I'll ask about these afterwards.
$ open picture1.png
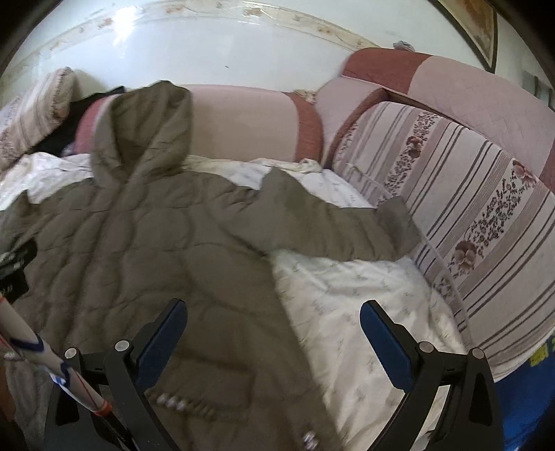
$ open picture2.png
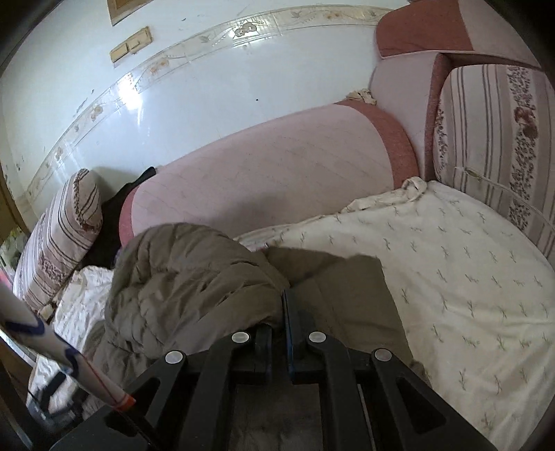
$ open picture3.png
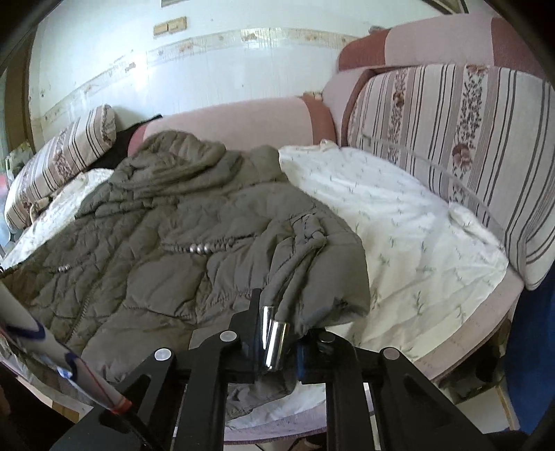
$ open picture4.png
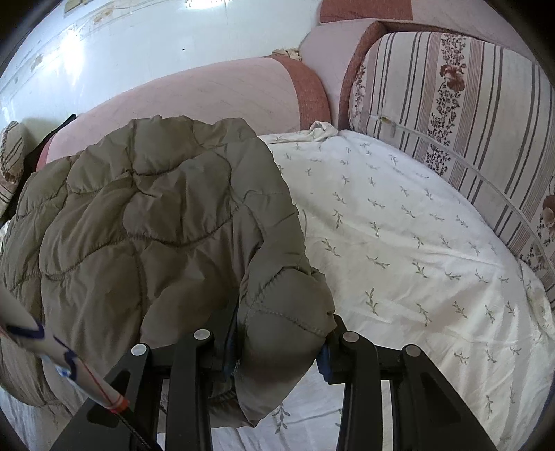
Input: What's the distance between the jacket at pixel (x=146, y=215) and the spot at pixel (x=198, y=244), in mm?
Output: 57
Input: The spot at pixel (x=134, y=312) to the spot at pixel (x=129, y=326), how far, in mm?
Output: 11
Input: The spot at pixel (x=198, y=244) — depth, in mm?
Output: 138
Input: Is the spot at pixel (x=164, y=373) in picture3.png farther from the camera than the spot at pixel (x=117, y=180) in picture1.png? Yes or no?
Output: No.
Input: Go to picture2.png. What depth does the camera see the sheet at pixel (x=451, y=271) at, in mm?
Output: 228
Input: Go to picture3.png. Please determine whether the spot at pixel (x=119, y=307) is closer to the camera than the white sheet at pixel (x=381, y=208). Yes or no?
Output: Yes.
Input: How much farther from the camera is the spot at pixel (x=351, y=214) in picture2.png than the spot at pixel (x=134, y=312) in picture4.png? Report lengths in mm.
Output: 289
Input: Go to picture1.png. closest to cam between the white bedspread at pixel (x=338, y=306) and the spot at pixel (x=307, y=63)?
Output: white bedspread at pixel (x=338, y=306)
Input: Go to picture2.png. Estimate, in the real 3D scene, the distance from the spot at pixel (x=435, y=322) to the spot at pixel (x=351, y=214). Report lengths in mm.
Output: 267
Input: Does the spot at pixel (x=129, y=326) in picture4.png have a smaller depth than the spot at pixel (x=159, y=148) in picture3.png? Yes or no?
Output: Yes.
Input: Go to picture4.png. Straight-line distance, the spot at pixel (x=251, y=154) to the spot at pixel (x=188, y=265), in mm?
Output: 103
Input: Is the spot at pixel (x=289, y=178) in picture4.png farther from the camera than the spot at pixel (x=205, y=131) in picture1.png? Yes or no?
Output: No.
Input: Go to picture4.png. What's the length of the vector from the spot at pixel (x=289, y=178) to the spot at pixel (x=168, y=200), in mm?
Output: 197
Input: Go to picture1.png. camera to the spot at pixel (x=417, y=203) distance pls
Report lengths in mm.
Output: 384
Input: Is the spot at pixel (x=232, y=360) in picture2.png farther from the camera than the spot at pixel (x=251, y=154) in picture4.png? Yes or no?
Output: No.
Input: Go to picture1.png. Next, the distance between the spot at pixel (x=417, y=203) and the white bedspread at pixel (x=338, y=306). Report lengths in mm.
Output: 297
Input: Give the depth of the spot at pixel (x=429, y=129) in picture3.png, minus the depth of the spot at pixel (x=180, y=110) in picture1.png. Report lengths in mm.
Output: -65
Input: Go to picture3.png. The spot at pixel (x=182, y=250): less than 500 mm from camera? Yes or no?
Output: Yes.
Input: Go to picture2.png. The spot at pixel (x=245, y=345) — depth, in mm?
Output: 72
